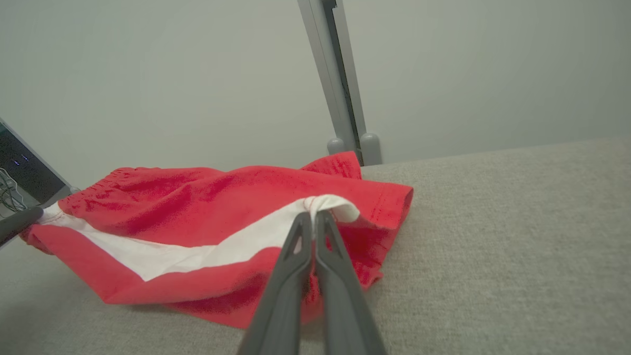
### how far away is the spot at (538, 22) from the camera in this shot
0.389 metres

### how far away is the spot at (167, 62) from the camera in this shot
0.549 metres

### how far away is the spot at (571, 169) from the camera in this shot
0.184 metres

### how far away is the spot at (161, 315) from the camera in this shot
0.166 metres

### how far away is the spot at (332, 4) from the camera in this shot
0.438 metres

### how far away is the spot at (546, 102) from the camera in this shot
0.452 metres

